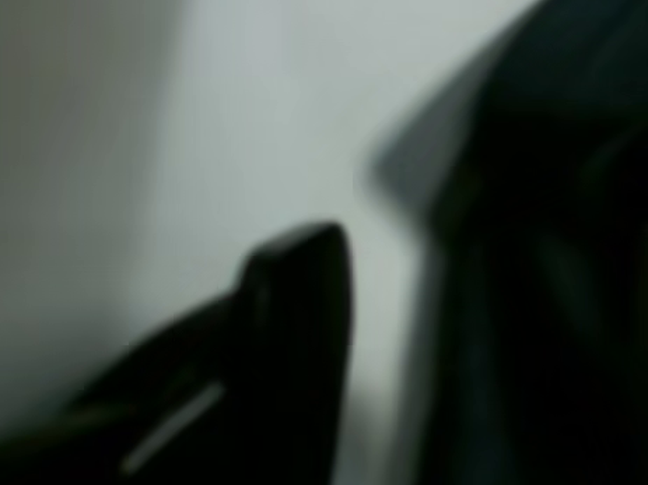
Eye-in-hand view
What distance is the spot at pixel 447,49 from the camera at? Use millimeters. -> about 175 millimeters
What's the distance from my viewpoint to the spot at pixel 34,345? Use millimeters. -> about 140 millimeters
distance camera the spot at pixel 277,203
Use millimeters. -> about 155 millimeters
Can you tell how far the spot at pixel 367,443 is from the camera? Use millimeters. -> about 144 millimeters
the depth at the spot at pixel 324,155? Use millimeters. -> about 161 millimeters
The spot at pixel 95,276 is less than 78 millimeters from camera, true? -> nope
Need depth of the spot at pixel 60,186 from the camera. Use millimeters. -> about 149 millimeters
